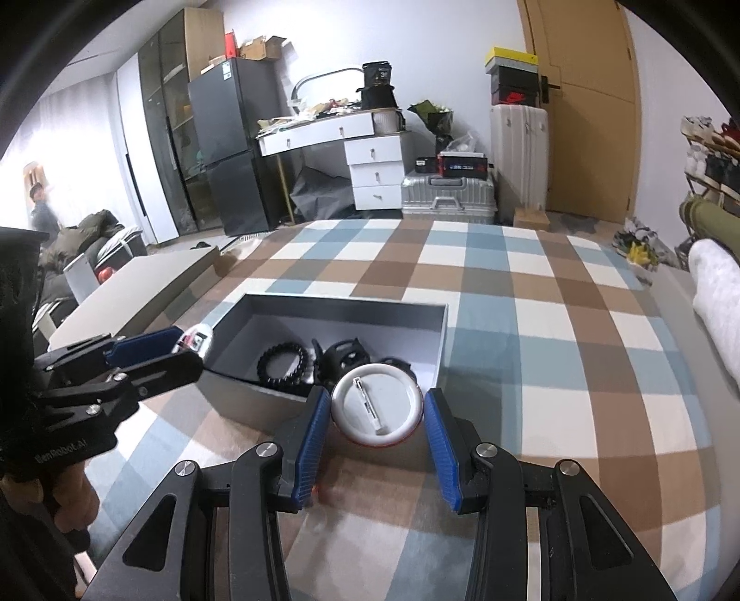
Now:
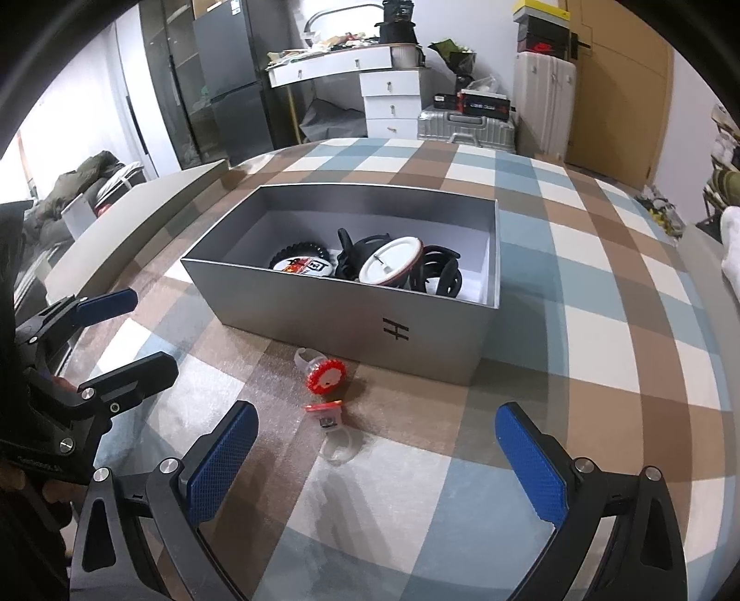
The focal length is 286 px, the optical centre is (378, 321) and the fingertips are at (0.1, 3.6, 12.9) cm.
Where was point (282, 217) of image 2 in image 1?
[267, 321]
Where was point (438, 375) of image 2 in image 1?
[398, 464]
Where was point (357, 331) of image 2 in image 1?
[332, 430]
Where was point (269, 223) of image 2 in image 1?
[255, 325]
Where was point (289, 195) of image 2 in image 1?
[272, 304]
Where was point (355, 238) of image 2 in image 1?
[327, 344]
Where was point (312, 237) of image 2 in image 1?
[293, 338]
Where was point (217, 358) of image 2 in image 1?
[217, 444]
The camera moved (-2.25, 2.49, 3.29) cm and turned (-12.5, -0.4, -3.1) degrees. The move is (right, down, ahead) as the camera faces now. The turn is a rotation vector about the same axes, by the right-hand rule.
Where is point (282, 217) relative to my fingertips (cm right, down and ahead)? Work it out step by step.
Same point in image 1: (267, 321)
Lens distortion: too large to triangulate
Estimated depth ≈ 21.8 cm
Right of the camera ≈ -8.0 cm
Down from the camera ≈ -8.7 cm
From the fingertips = (right, down, depth) - fingertips = (-8.0, -8.7, 21.8) - (0.1, 3.6, 12.9) = (-8.1, -12.3, 8.9) cm
Between the fingers? no
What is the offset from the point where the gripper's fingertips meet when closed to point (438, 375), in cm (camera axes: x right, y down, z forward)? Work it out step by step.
Same point in image 1: (398, 464)
Lens distortion: small
With the camera's turn undone = (398, 464) rotated by (12.5, 0.4, 3.1) degrees = (393, 394)
Shift in x = 393 - 438 = -45 px
Pixels from centre = 393 - 378 = 15 px
Depth = (focal length * move right - pixels from centre * move ahead) / shift = (286 * (-2.25) - 15 * 3.29) / (-45) = (-643.5 - 49.35) / (-45) = -692.85 / (-45) = 15.4 cm
Right of the camera = (x - centre x) * depth / focal length = (438 - 378) * 15.4 / 286 = 3.2 cm
Down from the camera = (y - centre y) * depth / focal length = (375 - 321) * 15.4 / 286 = 2.9 cm
From the fingertips = (right, down, depth) - fingertips = (3.2, 2.9, 15.4) - (0.1, 3.6, 12.9) = (3.1, -0.7, 2.5) cm
Between the fingers? no
